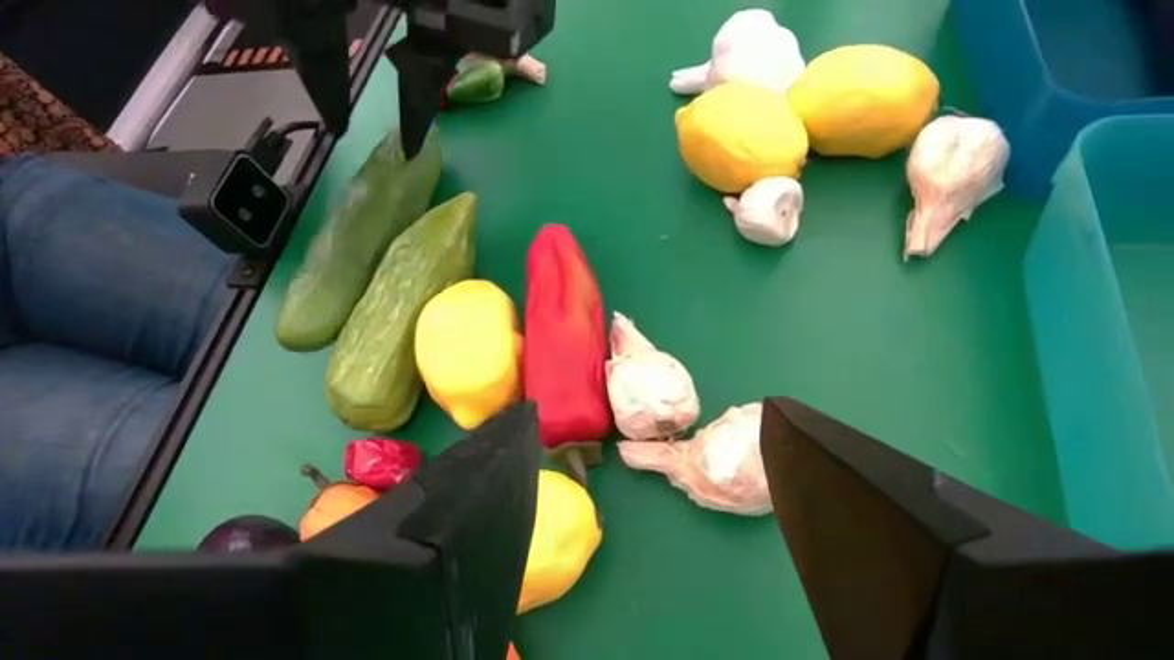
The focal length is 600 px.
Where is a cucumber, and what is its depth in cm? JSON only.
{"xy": [373, 376], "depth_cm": 26.3}
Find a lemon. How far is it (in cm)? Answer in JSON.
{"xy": [740, 127], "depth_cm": 28.4}
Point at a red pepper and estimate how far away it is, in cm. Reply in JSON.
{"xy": [564, 345], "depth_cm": 25.6}
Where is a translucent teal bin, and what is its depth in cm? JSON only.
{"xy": [1097, 264], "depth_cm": 19.5}
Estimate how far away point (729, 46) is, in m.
0.32
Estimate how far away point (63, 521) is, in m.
0.47
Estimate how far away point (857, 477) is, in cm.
7.3
